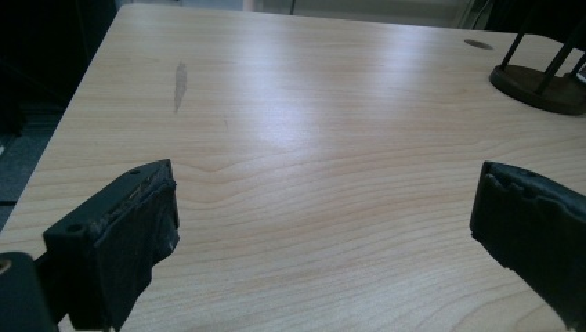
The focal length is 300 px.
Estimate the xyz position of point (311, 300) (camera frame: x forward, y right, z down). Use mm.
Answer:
(128, 8, 58)

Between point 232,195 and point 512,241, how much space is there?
0.129m

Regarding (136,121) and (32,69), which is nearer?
(136,121)

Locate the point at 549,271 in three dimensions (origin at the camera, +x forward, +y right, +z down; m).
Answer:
(0.064, 0.055, 0.023)

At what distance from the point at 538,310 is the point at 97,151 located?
0.249m

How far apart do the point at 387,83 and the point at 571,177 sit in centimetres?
17.5

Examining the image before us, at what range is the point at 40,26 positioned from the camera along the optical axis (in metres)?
0.974

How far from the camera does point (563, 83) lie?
36.4 cm

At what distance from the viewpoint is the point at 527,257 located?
0.068 metres

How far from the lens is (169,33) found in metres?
0.343

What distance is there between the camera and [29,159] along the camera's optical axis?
3.510 ft

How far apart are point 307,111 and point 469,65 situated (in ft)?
0.968

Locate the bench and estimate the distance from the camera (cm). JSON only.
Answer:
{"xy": [297, 139], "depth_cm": 21.8}

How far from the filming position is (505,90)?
34.6cm

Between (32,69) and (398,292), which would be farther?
(32,69)

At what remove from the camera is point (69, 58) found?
1.055 metres

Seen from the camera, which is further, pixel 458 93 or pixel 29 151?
pixel 29 151

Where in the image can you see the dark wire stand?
(546,83)

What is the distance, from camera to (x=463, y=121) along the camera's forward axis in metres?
0.279
